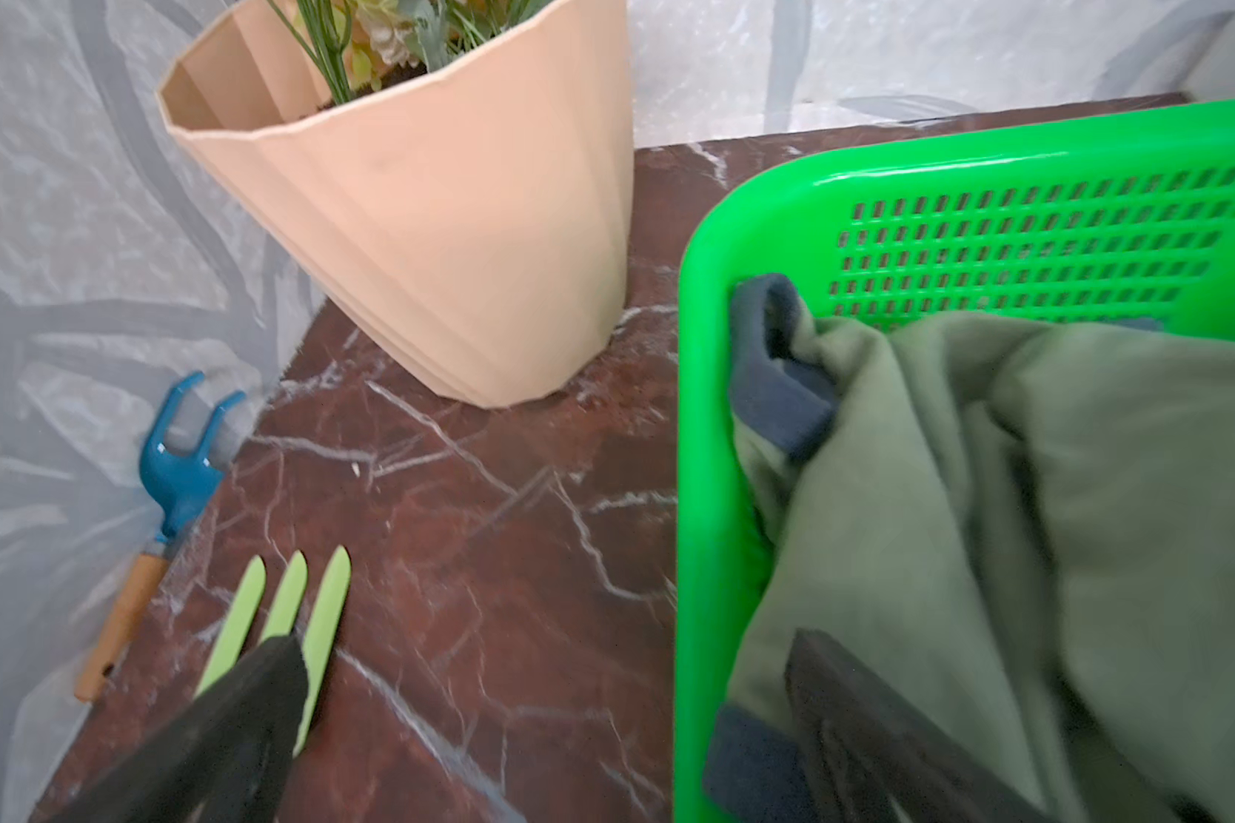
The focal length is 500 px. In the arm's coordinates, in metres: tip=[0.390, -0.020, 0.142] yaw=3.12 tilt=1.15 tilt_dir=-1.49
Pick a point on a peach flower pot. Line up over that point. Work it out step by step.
Peach flower pot: at (452, 246)
Spot straight below the gripper: (626, 732)
Offset right in the picture ≈ -0.035 m
Offset up in the picture ≈ 0.131 m
Picture right, in the arm's axes = (cos(yaw), sin(yaw)) = (cos(3.12), sin(3.12)) = (-1.000, 0.022)
Picture up, in the arm's axes = (-sin(yaw), cos(yaw)) = (-0.022, -1.000)
Move = offset right · picture right + offset up · picture up = -0.035 · (-1.000, 0.022) + 0.131 · (-0.022, -1.000) = (0.032, -0.132) m
Goal = tip + move = (0.390, -0.020) + (0.032, -0.132) = (0.422, -0.152) m
Length of the move = √(0.032² + (-0.132)²) = 0.136 m
Lined up before the move (within 0.02 m)? 0.136 ≥ 0.02, so no
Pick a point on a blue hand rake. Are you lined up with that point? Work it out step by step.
Blue hand rake: at (181, 468)
Spot straight below the gripper: (626, 732)
Offset right in the picture ≈ -0.299 m
Offset up in the picture ≈ 0.155 m
Picture right, in the arm's axes = (cos(yaw), sin(yaw)) = (cos(3.12), sin(3.12)) = (-1.000, 0.022)
Picture up, in the arm's axes = (-sin(yaw), cos(yaw)) = (-0.022, -1.000)
Move = offset right · picture right + offset up · picture up = -0.299 · (-1.000, 0.022) + 0.155 · (-0.022, -1.000) = (0.296, -0.162) m
Goal = tip + move = (0.390, -0.020) + (0.296, -0.162) = (0.686, -0.182) m
Length of the move = √(0.296² + (-0.162)²) = 0.337 m
Lined up (within 0.02 m)? 0.337 ≥ 0.02, so no
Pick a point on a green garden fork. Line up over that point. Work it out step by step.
Green garden fork: at (328, 619)
Spot straight below the gripper: (626, 732)
Offset right in the picture ≈ -0.144 m
Offset up in the picture ≈ 0.048 m
Picture right, in the arm's axes = (cos(yaw), sin(yaw)) = (cos(3.12), sin(3.12)) = (-1.000, 0.022)
Picture up, in the arm's axes = (-sin(yaw), cos(yaw)) = (-0.022, -1.000)
Move = offset right · picture right + offset up · picture up = -0.144 · (-1.000, 0.022) + 0.048 · (-0.022, -1.000) = (0.143, -0.051) m
Goal = tip + move = (0.390, -0.020) + (0.143, -0.051) = (0.533, -0.071) m
Length of the move = √(0.143² + (-0.051)²) = 0.152 m
Lined up before the move (within 0.02 m)? 0.152 ≥ 0.02, so no
